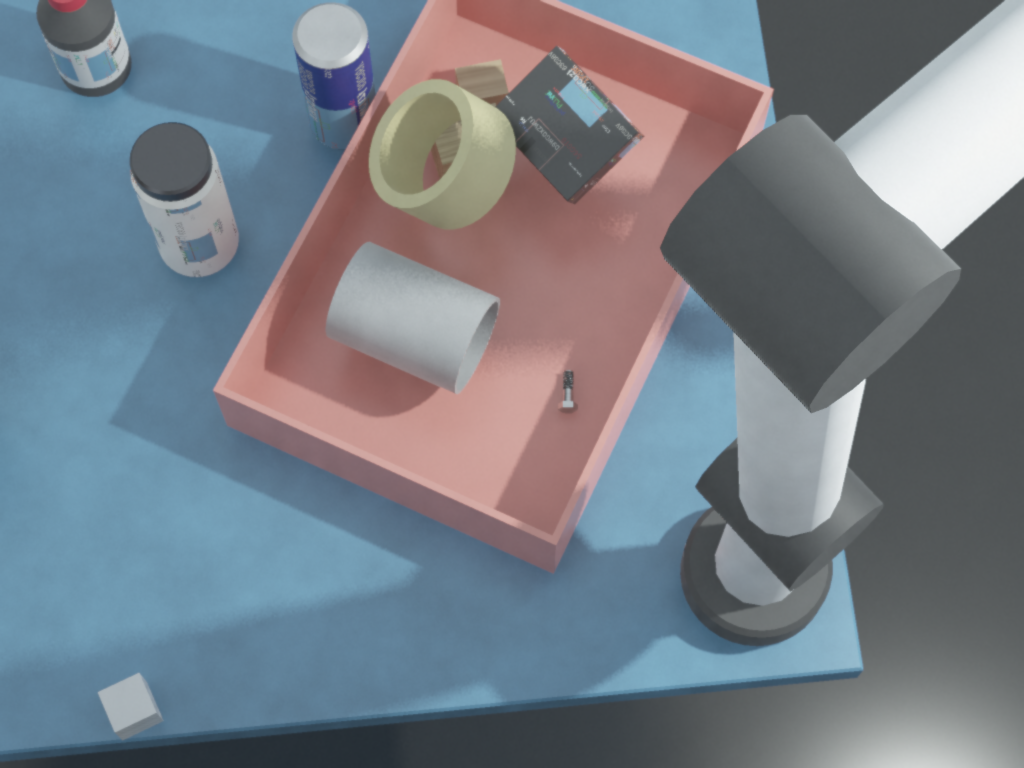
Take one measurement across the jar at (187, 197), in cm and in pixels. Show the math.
Real size ~ 5.8 cm
Edge pixels: (144, 212), (223, 186)
Apparent size = sqrt((223 - 144)**2 + (212 - 186)**2) = 83 px
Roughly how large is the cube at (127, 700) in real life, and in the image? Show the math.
Real size ~ 3.6 cm
Edge pixels: (119, 683), (141, 731)
Apparent size = sqrt((141 - 119)**2 + (731 - 683)**2) = 53 px
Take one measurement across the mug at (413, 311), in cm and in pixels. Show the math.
Real size ~ 7.2 cm
Edge pixels: (391, 364), (432, 270)
Apparent size = sqrt((432 - 391)**2 + (364 - 270)**2) = 103 px
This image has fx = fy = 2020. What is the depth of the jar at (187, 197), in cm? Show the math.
Depth = focal length * real size / apparent size = 2020 * 5.8 / 83 = 141.2 cm
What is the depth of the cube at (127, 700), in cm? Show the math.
Depth = focal length * real size / apparent size = 2020 * 3.6 / 53 = 137.2 cm
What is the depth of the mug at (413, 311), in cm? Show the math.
Depth = focal length * real size / apparent size = 2020 * 7.2 / 103 = 141.2 cm
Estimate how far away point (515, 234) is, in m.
1.511
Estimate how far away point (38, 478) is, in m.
1.447
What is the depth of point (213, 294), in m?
1.497
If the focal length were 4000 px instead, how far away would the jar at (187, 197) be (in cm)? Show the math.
Depth = focal length * real size / apparent size = 4000 * 5.8 / 83 = 279.5 cm
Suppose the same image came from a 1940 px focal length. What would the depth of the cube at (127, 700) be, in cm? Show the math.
Depth = focal length * real size / apparent size = 1940 * 3.6 / 53 = 131.8 cm
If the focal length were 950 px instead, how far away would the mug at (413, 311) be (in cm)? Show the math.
Depth = focal length * real size / apparent size = 950 * 7.2 / 103 = 66.4 cm
